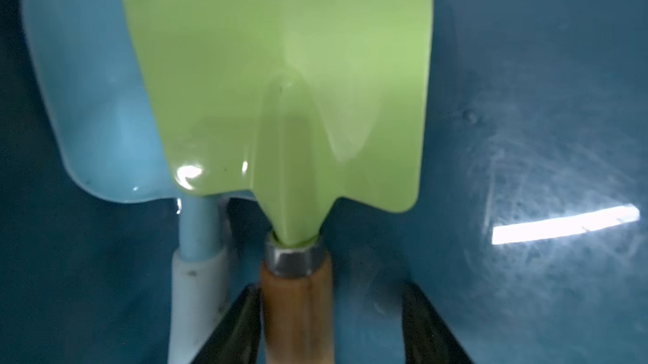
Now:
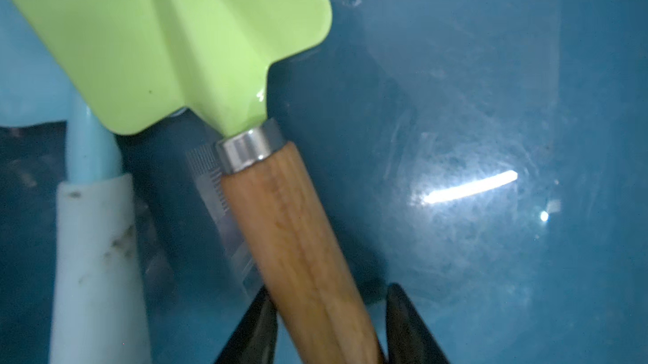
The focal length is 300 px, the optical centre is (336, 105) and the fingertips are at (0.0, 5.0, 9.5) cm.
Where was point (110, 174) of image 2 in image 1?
[218, 250]
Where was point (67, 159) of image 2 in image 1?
[181, 235]
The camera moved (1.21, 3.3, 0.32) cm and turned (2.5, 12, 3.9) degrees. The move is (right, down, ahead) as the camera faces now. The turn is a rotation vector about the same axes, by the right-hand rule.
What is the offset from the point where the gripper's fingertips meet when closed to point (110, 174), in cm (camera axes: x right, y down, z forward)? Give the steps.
Match in image 1: (218, 250)
Lens distortion: small
Corrected for the turn = (218, 250) rotated by (-2.5, -12, -3.9) degrees = (146, 295)
Disparity in y = 295 - 174 = 121 px
Pixels from centre = 295 - 105 = 190 px
Depth = (focal length * move down - pixels from centre * move ahead) / disparity = (300 * 3.3 - 190 * 0.32) / 121 = (990 - 60.8) / 121 = 929.2 / 121 = 7.7 cm
Right of the camera = (x - centre x) * depth / focal length = (110 - 336) * 7.7 / 300 = -5.8 cm
Down from the camera = (y - centre y) * depth / focal length = (174 - 105) * 7.7 / 300 = 1.8 cm
Offset = (right, down, depth) - fingertips = (-5.8, 1.8, 7.7) - (0.0, 5.0, 9.5) = (-5.8, -3.2, -1.8) cm
If I closed now, would that point be between the fingertips? no
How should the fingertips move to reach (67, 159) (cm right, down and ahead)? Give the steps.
Match in image 1: (181, 235)
Lens distortion: small
Corrected for the turn = (181, 235) rotated by (-2.5, -12, -3.9) degrees = (97, 286)
Disparity in y = 286 - 159 = 127 px
Pixels from centre = 286 - 105 = 181 px
Depth = (focal length * move down - pixels from centre * move ahead) / disparity = (300 * 3.3 - 181 * 0.32) / 127 = (990 - 57.92) / 127 = 932.08 / 127 = 7.3 cm
Right of the camera = (x - centre x) * depth / focal length = (67 - 336) * 7.3 / 300 = -6.5 cm
Down from the camera = (y - centre y) * depth / focal length = (159 - 105) * 7.3 / 300 = 1.3 cm
Offset = (right, down, depth) - fingertips = (-6.5, 1.3, 7.3) - (0.0, 5.0, 9.5) = (-6.5, -3.7, -2.2) cm
If I closed now, would that point be between the fingertips? no
